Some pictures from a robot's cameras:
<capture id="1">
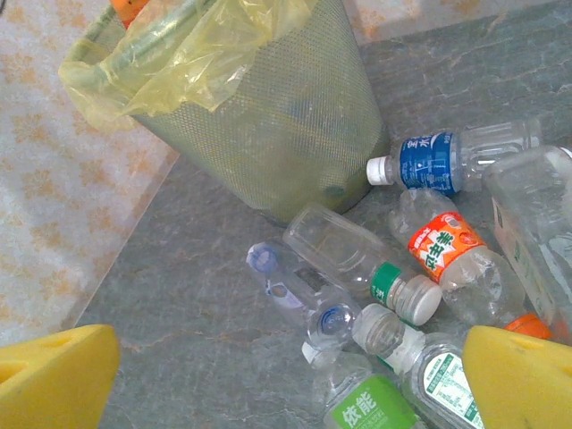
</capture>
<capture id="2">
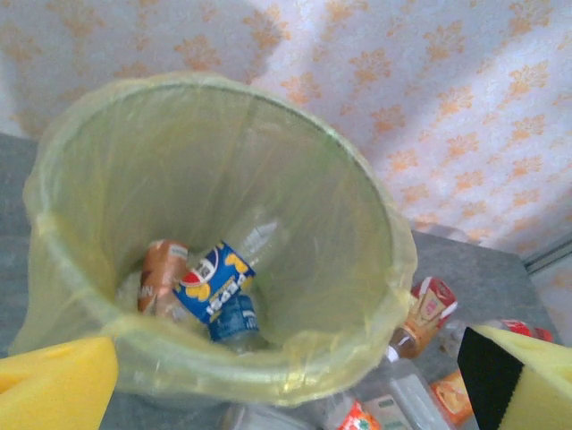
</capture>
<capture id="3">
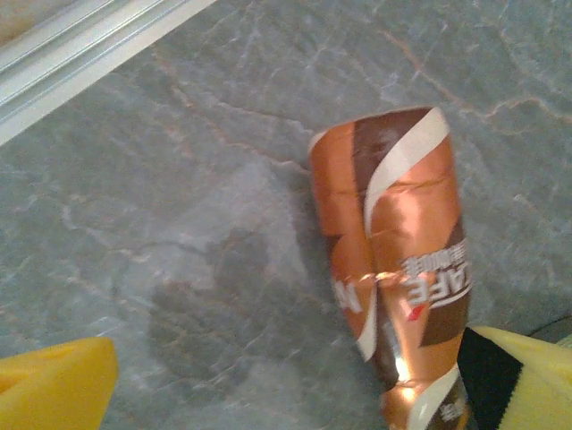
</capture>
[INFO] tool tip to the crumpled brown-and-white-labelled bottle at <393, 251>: 0.06m.
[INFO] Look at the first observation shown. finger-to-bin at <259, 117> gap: 0.23m.
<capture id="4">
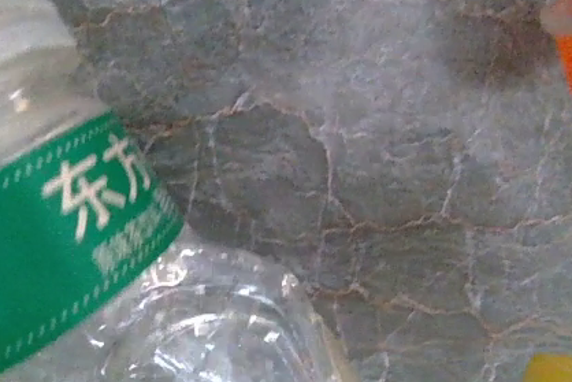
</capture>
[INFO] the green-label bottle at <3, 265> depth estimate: 0.06m.
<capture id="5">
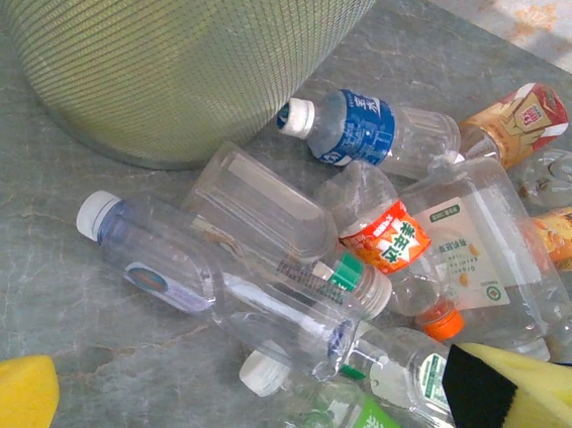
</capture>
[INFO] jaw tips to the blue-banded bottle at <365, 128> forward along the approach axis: 0.25m.
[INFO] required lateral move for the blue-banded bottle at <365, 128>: Right.
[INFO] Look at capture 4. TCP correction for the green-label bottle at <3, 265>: Left: 0.03m; up: 0.04m.
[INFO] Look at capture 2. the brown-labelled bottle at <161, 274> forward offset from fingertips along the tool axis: 0.28m.
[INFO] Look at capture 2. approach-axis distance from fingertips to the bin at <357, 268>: 0.20m.
